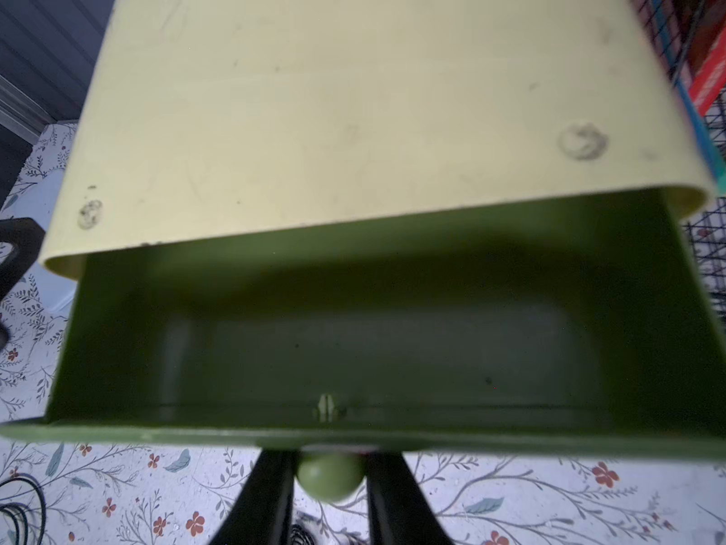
<question>Give the depth of the point at (642, 180) relative to the camera. Answer in cm. Use a full sentence.</question>
<answer>The photo places the point at (642, 180) at a depth of 7.4 cm.</answer>
<question>Compute the norm of the vector from the point at (221, 189) to the drawer knob at (329, 483). Answer in cm. Use a full sentence.</question>
<answer>The real-world distance between the point at (221, 189) and the drawer knob at (329, 483) is approximately 8.3 cm.</answer>
<question>Work out how far the point at (221, 189) is from the camera's viewpoint. Answer in cm. Use a full sentence.</question>
<answer>In this image, the depth of the point at (221, 189) is roughly 8.7 cm.</answer>
